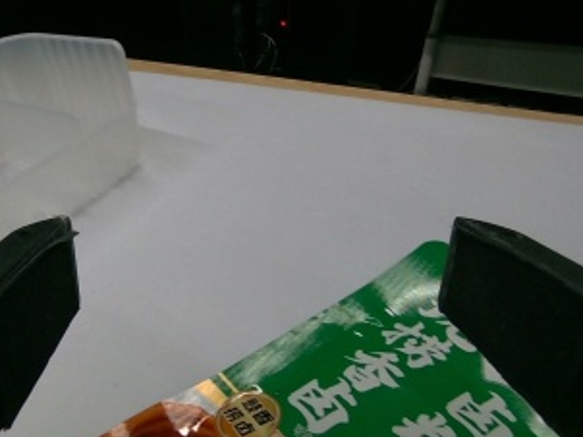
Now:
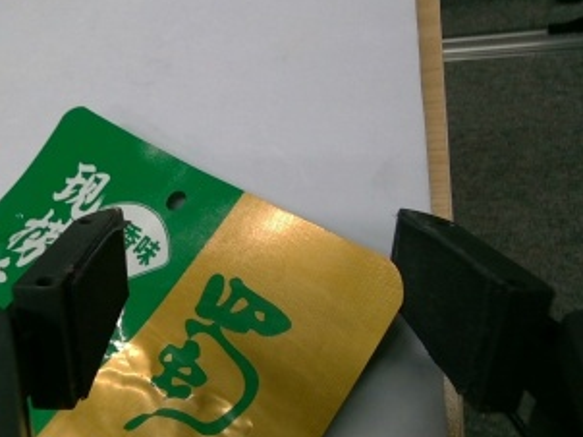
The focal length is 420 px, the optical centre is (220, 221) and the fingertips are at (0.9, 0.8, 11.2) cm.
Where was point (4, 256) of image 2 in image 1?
[388, 350]
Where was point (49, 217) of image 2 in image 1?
[419, 329]
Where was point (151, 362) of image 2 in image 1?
out of view
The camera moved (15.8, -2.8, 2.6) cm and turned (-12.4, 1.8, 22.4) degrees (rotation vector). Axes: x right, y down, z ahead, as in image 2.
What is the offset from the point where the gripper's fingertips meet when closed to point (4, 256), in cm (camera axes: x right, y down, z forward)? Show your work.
In image 1: (388, 350)
Lens distortion: small
Corrected for the turn = (388, 350) rotated by (12.4, -1.8, -22.4) degrees = (387, 189)
Shift in x = 387 - 4 = 383 px
Pixels from centre = 387 - 220 = 167 px
Depth = (focal length × move right - pixels from centre × move ahead) / shift = (420 × 15.8 - 167 × 2.6) / 383 = (6636 - 434.2) / 383 = 6201.8 / 383 = 16.2 cm
Right of the camera = (x - centre x) × depth / focal length = (4 - 220) × 16.2 / 420 = -8.3 cm
Down from the camera = (y - centre y) × depth / focal length = (256 - 221) × 16.2 / 420 = 1.4 cm
From the fingertips = (right, down, depth) - fingertips = (-8.3, 1.4, 16.2) - (0.9, 0.8, 11.2) = (-9.2, 0.6, 5.0) cm
Between the fingers? no
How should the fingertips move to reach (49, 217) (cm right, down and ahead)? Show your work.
In image 1: (419, 329)
Lens distortion: small
Corrected for the turn = (419, 329) rotated by (12.4, -1.8, -22.4) degrees = (409, 159)
Shift in x = 409 - 49 = 360 px
Pixels from centre = 409 - 220 = 189 px
Depth = (focal length × move right - pixels from centre × move ahead) / shift = (420 × 15.8 - 189 × 2.6) / 360 = (6636 - 491.4) / 360 = 6144.6 / 360 = 17.1 cm
Right of the camera = (x - centre x) × depth / focal length = (49 - 220) × 17.1 / 420 = -7.0 cm
Down from the camera = (y - centre y) × depth / focal length = (217 - 221) × 17.1 / 420 = -0.2 cm
From the fingertips = (right, down, depth) - fingertips = (-7.0, -0.2, 17.1) - (0.9, 0.8, 11.2) = (-7.9, -1.0, 5.9) cm
Between the fingers? no
